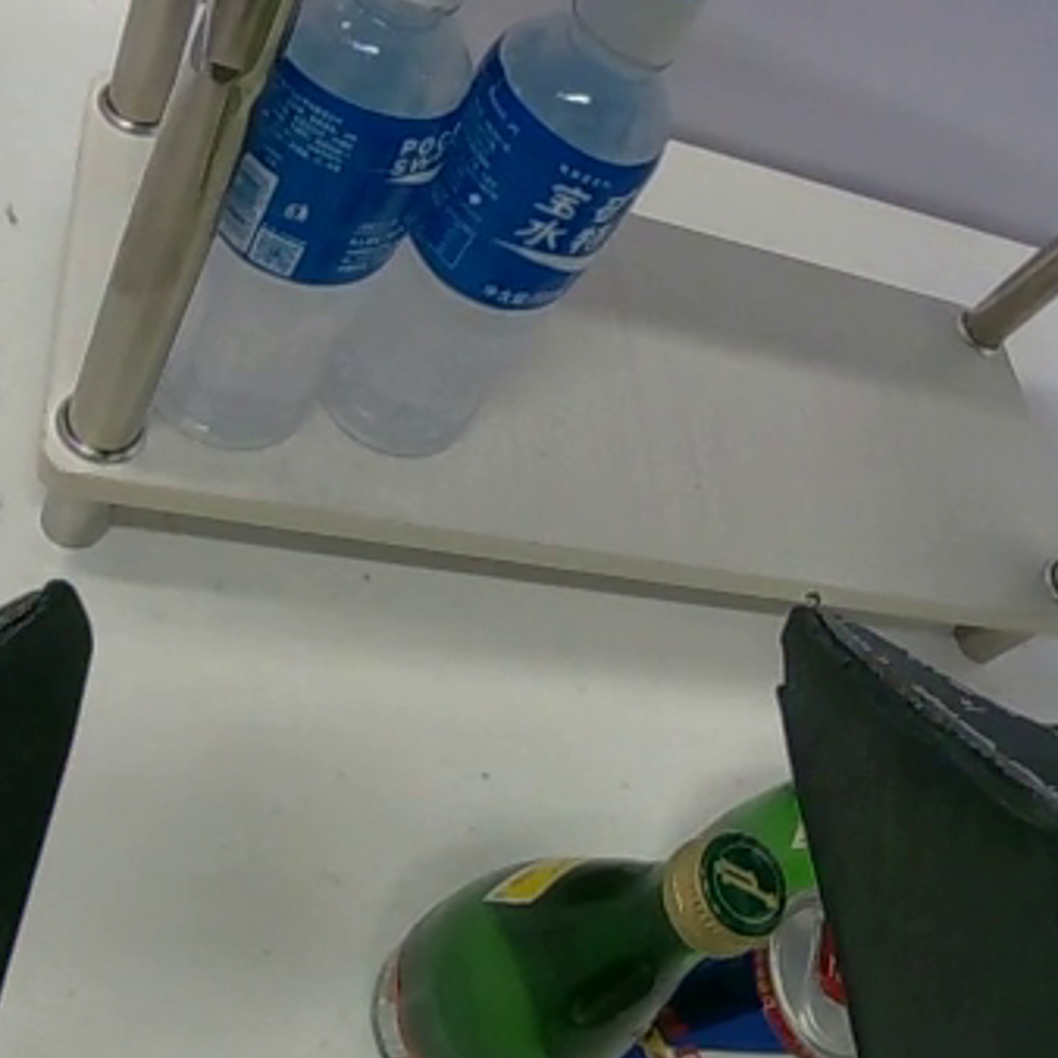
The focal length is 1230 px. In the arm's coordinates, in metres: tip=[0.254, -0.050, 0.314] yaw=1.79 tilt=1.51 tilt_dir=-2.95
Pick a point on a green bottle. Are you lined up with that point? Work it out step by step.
Green bottle: at (527, 981)
Where the gripper would land, going straight down: (53, 1055)
Offset right in the image ≈ 0.110 m
Offset up in the image ≈ 0.011 m
Image right, in the arm's axes = (cos(yaw), sin(yaw)) = (cos(1.79), sin(1.79)) = (-0.217, 0.976)
Image up, in the arm's axes = (-sin(yaw), cos(yaw)) = (-0.976, -0.217)
Move = offset right × image right + offset up × image up = 0.110 × (-0.217, 0.976) + 0.011 × (-0.976, -0.217) = (-0.035, 0.105) m
Target = tip + move = (0.254, -0.050) + (-0.035, 0.105) = (0.219, 0.055) m
Length of the move = √((-0.035)² + 0.105²) = 0.111 m
Lined up (within 0.02 m)? 0.111 ≥ 0.02, so no
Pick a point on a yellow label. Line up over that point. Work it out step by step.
Yellow label: at (527, 881)
Where the gripper would land, going straight down: (53, 1055)
Offset right in the image ≈ 0.114 m
Offset up in the image ≈ 0.041 m
Image right, in the arm's axes = (cos(yaw), sin(yaw)) = (cos(1.79), sin(1.79)) = (-0.217, 0.976)
Image up, in the arm's axes = (-sin(yaw), cos(yaw)) = (-0.976, -0.217)
Move = offset right × image right + offset up × image up = 0.114 × (-0.217, 0.976) + 0.041 × (-0.976, -0.217) = (-0.065, 0.102) m
Target = tip + move = (0.254, -0.050) + (-0.065, 0.102) = (0.189, 0.052) m
Length of the move = √((-0.065)² + 0.102²) = 0.121 m
Lined up before the move (within 0.02 m)? 0.121 ≥ 0.02, so no
